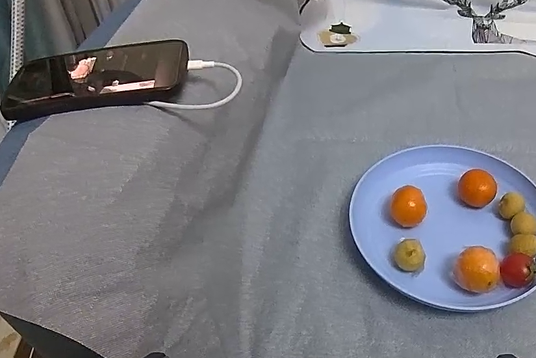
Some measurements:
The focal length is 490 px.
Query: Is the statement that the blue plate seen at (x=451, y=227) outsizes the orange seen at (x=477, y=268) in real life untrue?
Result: No
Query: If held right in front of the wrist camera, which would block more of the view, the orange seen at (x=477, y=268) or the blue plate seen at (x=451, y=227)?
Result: The blue plate
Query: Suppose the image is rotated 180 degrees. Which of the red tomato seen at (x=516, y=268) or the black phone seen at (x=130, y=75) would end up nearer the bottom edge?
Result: The black phone
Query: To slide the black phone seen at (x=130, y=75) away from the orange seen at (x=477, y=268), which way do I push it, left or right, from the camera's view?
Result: Left
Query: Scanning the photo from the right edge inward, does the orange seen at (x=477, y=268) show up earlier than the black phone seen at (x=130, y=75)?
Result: Yes
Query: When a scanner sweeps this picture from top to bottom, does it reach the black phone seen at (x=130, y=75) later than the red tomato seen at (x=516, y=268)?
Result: No
